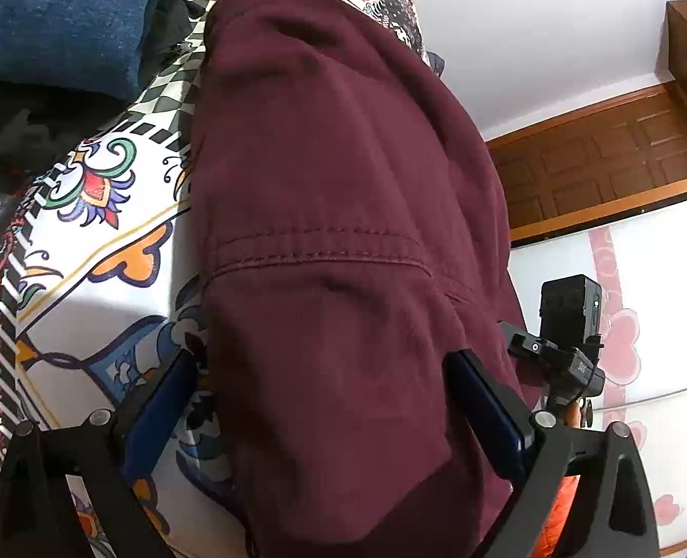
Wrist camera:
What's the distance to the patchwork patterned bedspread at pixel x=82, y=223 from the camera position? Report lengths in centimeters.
8.3
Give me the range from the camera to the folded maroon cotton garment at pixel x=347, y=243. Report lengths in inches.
3.5
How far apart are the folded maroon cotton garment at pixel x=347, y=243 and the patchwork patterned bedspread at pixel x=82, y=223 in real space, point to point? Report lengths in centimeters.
9.7
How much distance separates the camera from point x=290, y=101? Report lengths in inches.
3.9
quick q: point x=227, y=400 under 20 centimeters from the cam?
Yes.
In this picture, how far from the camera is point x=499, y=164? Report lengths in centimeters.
185.8
